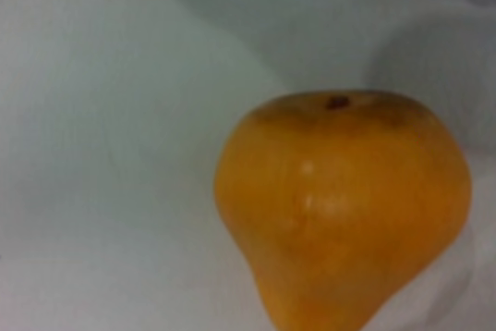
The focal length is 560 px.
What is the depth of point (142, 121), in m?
0.22
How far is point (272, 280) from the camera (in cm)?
17.9
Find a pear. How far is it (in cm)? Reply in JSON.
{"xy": [339, 211], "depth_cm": 15.2}
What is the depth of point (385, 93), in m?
0.18
